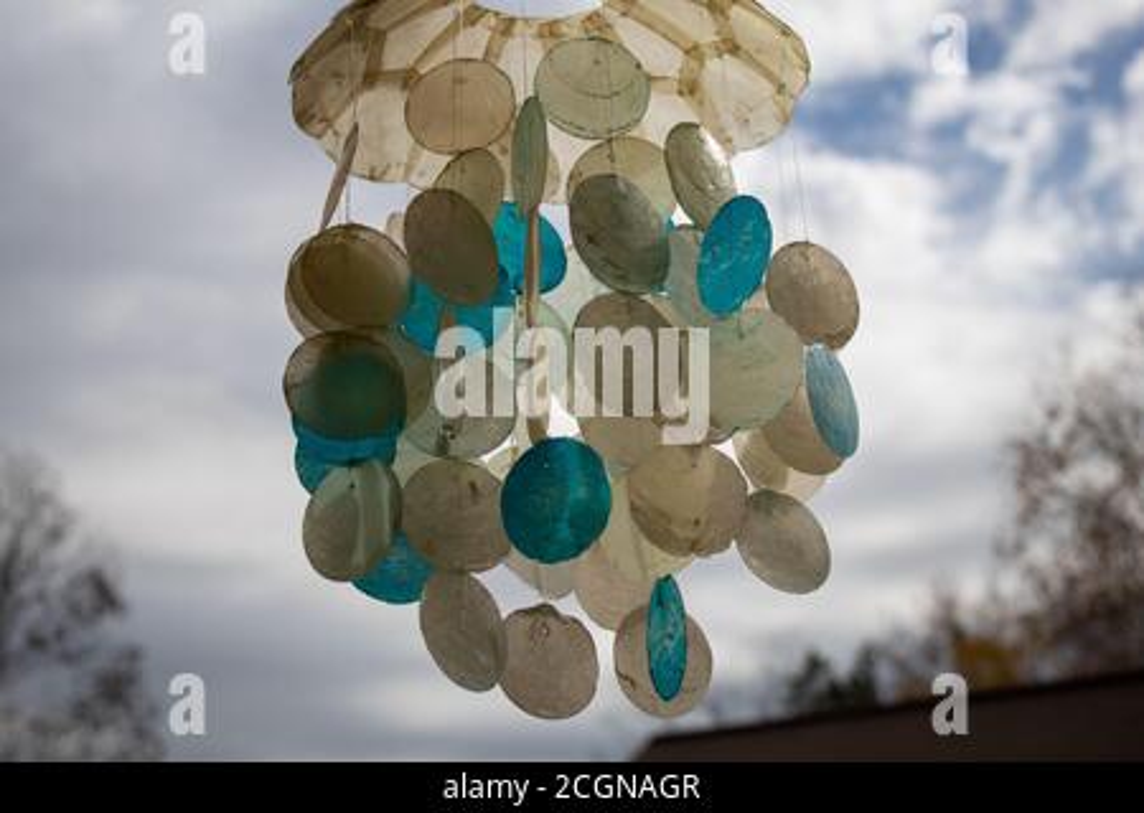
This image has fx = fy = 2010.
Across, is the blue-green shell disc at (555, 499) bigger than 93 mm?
nope
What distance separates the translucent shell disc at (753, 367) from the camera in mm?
849 mm
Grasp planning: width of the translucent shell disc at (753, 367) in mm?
51 mm
